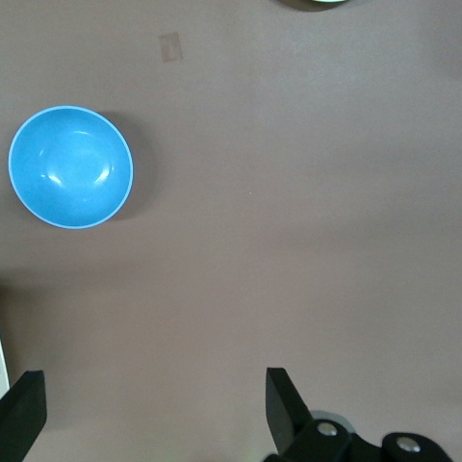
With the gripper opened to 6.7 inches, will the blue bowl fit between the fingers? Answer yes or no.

Yes

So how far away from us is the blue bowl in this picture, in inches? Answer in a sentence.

The blue bowl sits about 17.6 inches away.

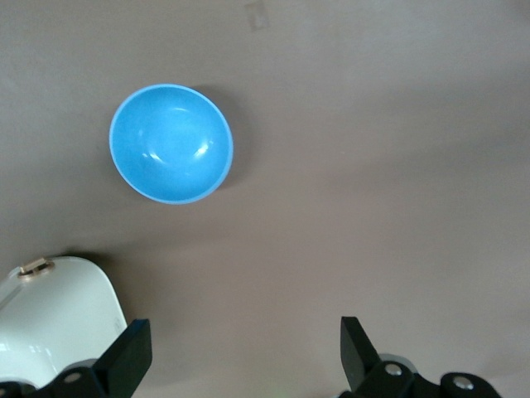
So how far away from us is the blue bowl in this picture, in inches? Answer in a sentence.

The blue bowl sits about 15.9 inches away.

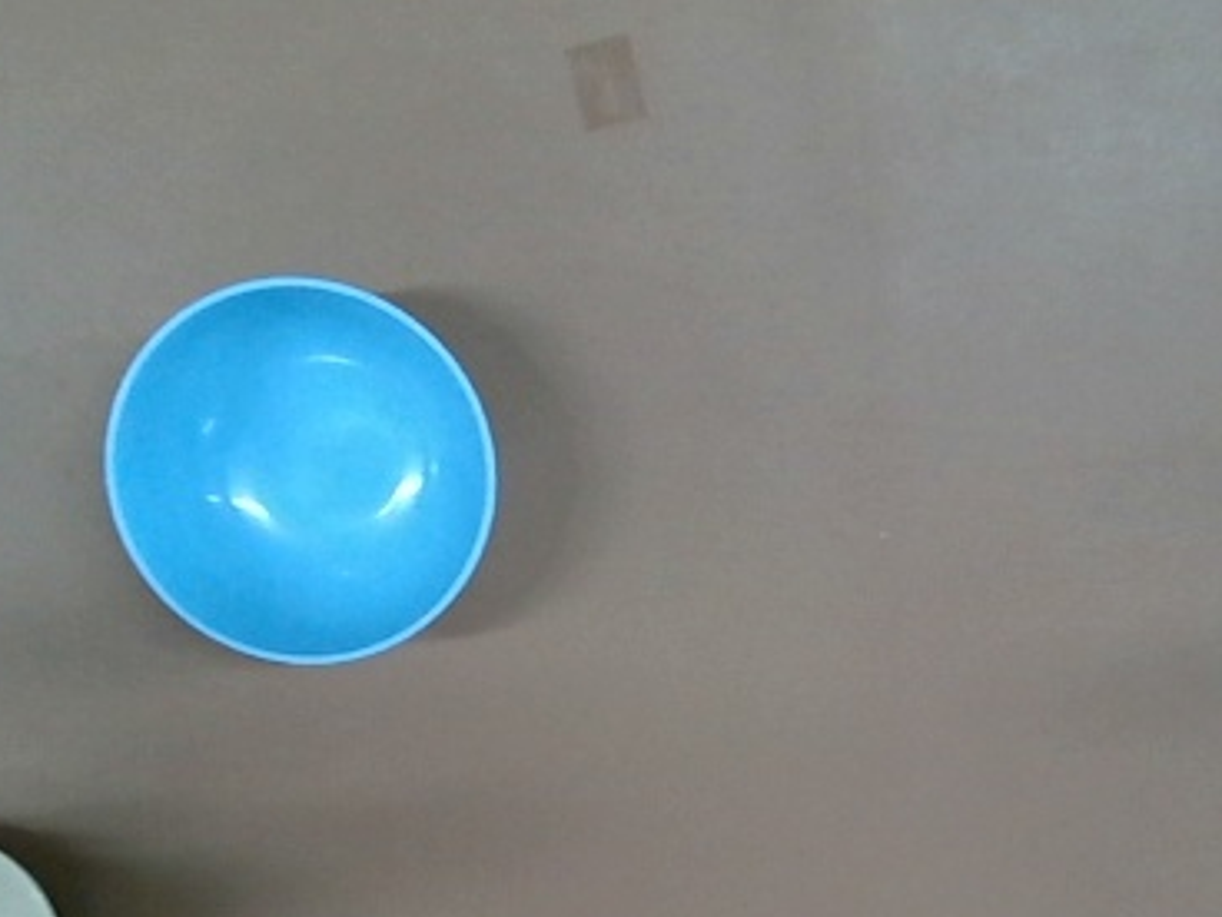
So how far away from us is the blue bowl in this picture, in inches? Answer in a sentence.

The blue bowl sits about 19.3 inches away.

